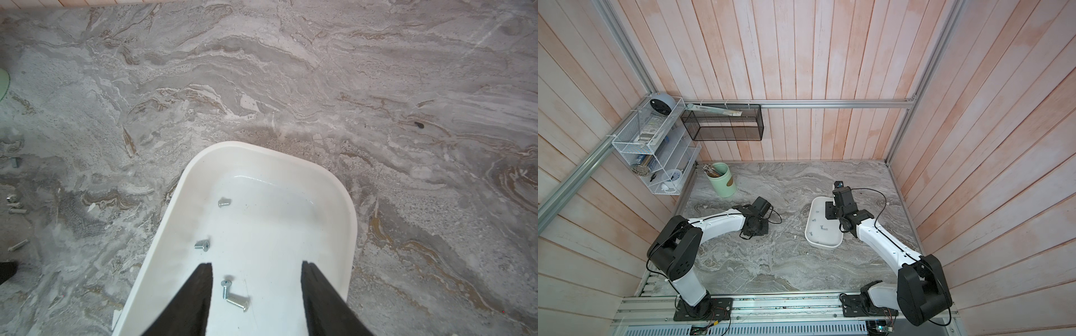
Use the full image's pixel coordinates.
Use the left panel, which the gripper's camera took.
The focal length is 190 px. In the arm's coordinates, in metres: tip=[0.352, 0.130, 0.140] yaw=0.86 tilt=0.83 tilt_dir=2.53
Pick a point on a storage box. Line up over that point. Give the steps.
Storage box: at (345, 209)
Where the gripper would land: (271, 255)
Gap right in the picture ~ 0.070 m
Gap up in the picture ~ 0.039 m
Picture right, in the arm's axes = (cos(yaw), sin(yaw)) = (cos(0.86), sin(0.86)) = (0.652, 0.758)
Picture up, in the arm's axes = (-sin(yaw), cos(yaw)) = (-0.758, 0.652)
Move = gap right * picture right + gap up * picture up = 0.070 * (0.652, 0.758) + 0.039 * (-0.758, 0.652) = (0.016, 0.078) m
New position = tip + move = (0.352, 0.130) + (0.016, 0.078) = (0.368, 0.208) m
Distance to move = sqrt(0.016**2 + 0.078**2) = 0.080 m
Lined up before moving (within 0.02 m)? 0.080 >= 0.02, so no
